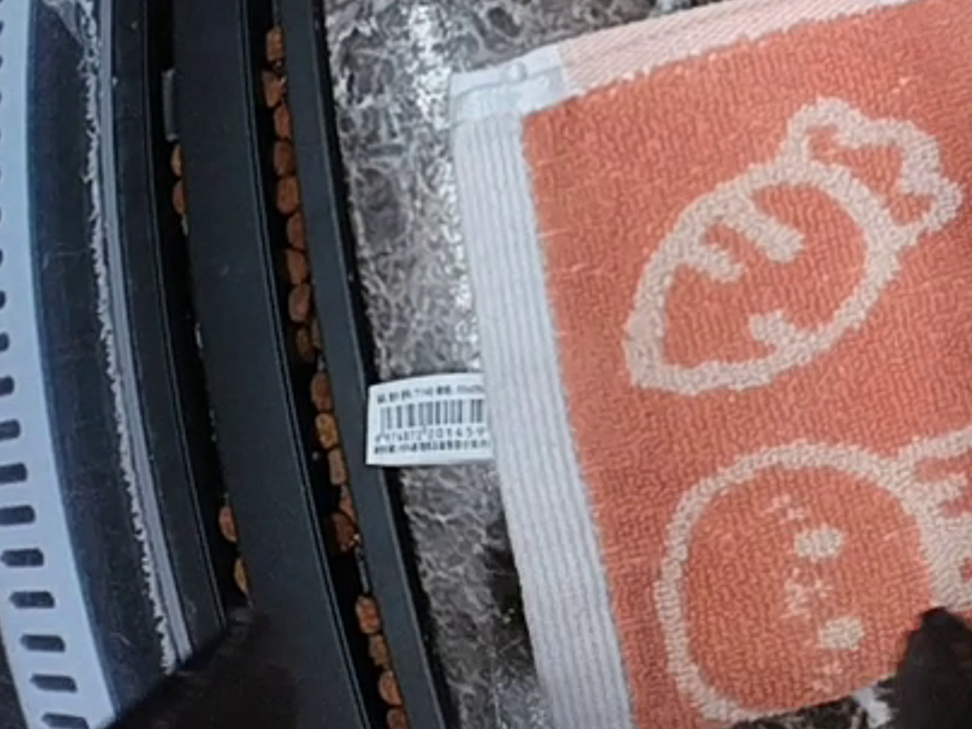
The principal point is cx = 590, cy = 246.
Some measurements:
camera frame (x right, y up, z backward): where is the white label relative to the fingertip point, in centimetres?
(-3.1, 2.0, -5.6)
